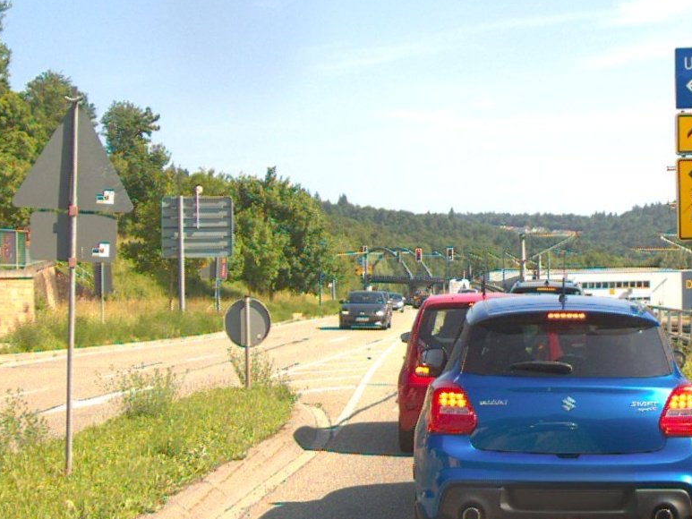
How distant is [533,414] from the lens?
781 cm

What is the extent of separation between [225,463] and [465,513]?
4.13 m

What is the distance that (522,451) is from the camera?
25.6ft

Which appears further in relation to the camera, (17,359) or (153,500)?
(17,359)

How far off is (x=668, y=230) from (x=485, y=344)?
14212mm

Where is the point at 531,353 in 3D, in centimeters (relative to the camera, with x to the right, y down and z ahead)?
(118, 57, 914)

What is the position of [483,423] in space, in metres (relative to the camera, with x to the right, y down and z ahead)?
(0.77, 0.87, 8.00)

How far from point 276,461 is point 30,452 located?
83.9 inches

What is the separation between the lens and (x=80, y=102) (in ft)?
34.4

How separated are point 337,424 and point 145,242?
53.2 m

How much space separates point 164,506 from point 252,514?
86cm

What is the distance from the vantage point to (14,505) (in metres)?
8.83

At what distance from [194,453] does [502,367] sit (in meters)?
4.29

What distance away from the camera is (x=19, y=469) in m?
10.6

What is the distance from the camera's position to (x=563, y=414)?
7.77 meters

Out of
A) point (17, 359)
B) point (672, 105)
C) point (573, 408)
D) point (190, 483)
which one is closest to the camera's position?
point (573, 408)

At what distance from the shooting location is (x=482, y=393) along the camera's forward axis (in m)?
7.93

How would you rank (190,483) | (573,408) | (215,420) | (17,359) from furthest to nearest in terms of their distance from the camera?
1. (17,359)
2. (215,420)
3. (190,483)
4. (573,408)

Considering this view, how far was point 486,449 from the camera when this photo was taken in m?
7.83

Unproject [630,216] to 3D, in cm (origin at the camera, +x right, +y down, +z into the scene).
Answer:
(431, -63, 2165)

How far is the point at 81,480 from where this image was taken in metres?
9.90

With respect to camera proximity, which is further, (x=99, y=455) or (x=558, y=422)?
(x=99, y=455)
